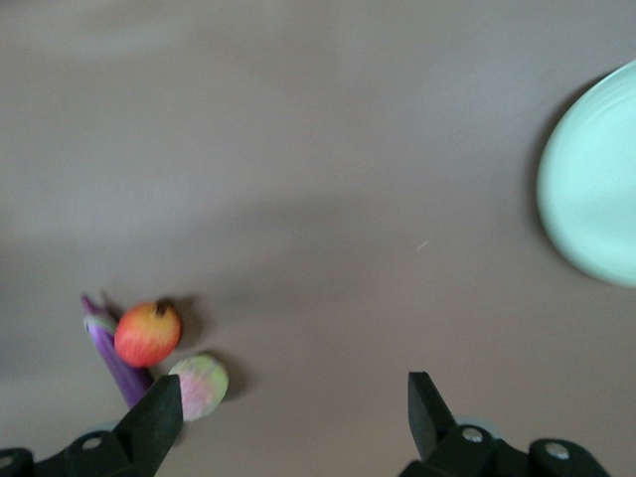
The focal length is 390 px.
Gripper's leading side when heading for the slim purple eggplant, camera view: left or right?
left
Which vertical edge of the frame is not the closest one to the slim purple eggplant, left or right?
right
